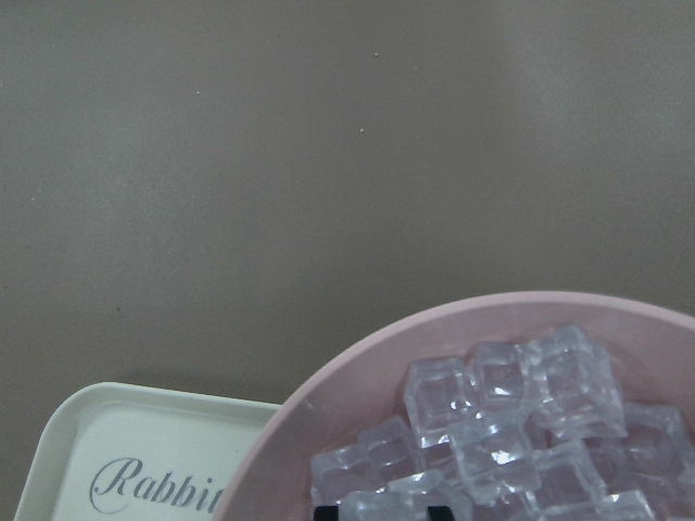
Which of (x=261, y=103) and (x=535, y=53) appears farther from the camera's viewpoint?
(x=261, y=103)

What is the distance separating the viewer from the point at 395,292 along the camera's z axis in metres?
0.26

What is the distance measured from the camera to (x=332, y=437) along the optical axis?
171mm

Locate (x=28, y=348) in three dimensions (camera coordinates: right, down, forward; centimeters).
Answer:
(-19.1, 5.1, 30.1)

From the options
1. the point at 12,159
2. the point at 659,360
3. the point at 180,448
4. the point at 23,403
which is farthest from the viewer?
the point at 12,159

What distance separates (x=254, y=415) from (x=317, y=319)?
0.189 ft

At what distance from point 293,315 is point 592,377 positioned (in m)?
0.15

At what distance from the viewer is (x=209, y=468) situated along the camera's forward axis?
250 millimetres

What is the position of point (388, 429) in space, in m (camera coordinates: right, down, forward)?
(0.014, 0.057, 0.175)

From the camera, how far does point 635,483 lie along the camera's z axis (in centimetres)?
16.6

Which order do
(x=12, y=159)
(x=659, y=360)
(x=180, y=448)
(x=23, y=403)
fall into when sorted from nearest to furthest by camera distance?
1. (x=659, y=360)
2. (x=180, y=448)
3. (x=23, y=403)
4. (x=12, y=159)

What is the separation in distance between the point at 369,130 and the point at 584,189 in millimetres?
124

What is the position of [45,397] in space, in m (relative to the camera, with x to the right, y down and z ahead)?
(-0.172, 0.076, 0.287)

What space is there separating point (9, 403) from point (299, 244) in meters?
0.19

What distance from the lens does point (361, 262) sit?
0.28 m

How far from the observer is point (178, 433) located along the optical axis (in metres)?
0.26

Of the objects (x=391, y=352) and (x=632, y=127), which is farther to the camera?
(x=632, y=127)

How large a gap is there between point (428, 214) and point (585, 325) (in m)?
0.13

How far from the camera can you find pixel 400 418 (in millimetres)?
176

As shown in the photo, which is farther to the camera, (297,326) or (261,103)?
(261,103)

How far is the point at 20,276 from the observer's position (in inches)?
12.68

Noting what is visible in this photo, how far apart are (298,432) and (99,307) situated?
19.7 cm

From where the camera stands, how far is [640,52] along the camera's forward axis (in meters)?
0.28
